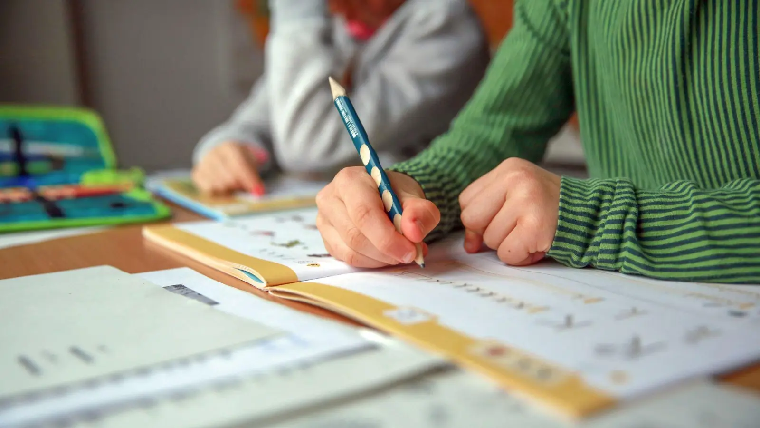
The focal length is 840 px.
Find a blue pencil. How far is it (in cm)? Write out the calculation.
Position in the image: (369, 159)
Edge pixels: (330, 78), (422, 266)
Size in pixels = sqrt((422 - 330)^2 + (266 - 78)^2) = 209 px
Actual size: about 14.5 cm
Depth = focal length * actual size / size in pixels = 840 * 14.5 / 209 = 58.3 cm
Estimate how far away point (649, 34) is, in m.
0.646
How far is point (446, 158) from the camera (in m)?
0.695
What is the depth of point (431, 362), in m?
0.416
